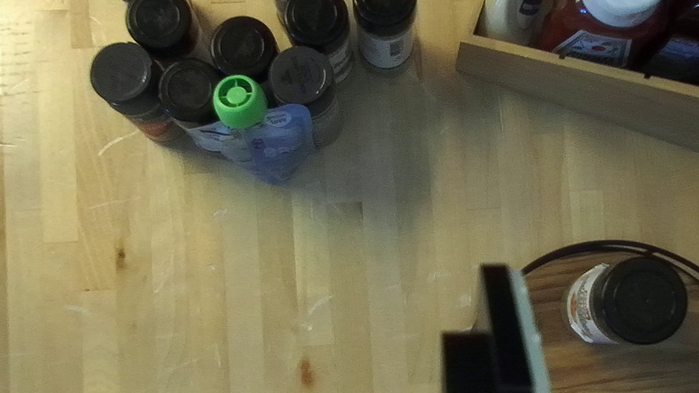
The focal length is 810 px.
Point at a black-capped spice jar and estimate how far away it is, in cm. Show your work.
Pixel: (383, 0)
Endpoints: (355, 19), (413, 19)
Apparent span = 413 - 355 = 58 px
True span: about 4.0 cm
Distance = focal length * true span / apparent span = 810 * 4.0 / 58 = 55.9 cm
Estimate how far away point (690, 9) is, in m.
0.538
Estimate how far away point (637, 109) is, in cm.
61.7
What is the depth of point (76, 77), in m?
0.649
